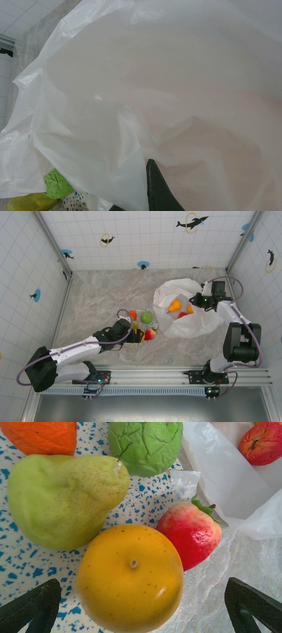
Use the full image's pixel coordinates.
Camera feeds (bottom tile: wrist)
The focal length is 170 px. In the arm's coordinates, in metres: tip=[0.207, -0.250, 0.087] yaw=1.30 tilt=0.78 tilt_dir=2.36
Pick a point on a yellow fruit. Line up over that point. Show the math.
Yellow fruit: at (130, 578)
Going straight down, the gripper lands at: (142, 587)
Gap right in the picture ~ -0.007 m
Gap up in the picture ~ 0.005 m
Picture right, in the arm's axes = (cos(yaw), sin(yaw)) = (cos(1.30), sin(1.30)) = (0.267, 0.964)
Picture up, in the arm's axes = (-sin(yaw), cos(yaw)) = (-0.964, 0.267)
Move = gap right * picture right + gap up * picture up = -0.007 * (0.267, 0.964) + 0.005 * (-0.964, 0.267) = (-0.007, -0.005) m
Target = tip + move = (0.207, -0.250) + (-0.007, -0.005) = (0.200, -0.255) m
Length of the move = sqrt((-0.007)**2 + (-0.005)**2) = 0.009 m
Lined up before the move (within 0.02 m)? 0.009 < 0.02, so yes
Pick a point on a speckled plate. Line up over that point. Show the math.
Speckled plate: at (152, 503)
Going straight down, the gripper lands at: (142, 587)
Gap right in the picture ~ 0.048 m
Gap up in the picture ~ 0.078 m
Picture right, in the arm's axes = (cos(yaw), sin(yaw)) = (cos(1.30), sin(1.30)) = (0.267, 0.964)
Picture up, in the arm's axes = (-sin(yaw), cos(yaw)) = (-0.964, 0.267)
Move = gap right * picture right + gap up * picture up = 0.048 * (0.267, 0.964) + 0.078 * (-0.964, 0.267) = (-0.062, 0.067) m
Target = tip + move = (0.207, -0.250) + (-0.062, 0.067) = (0.145, -0.183) m
Length of the move = sqrt((-0.062)**2 + 0.067**2) = 0.091 m
Lined up before the move (within 0.02 m)? 0.091 >= 0.02, so no
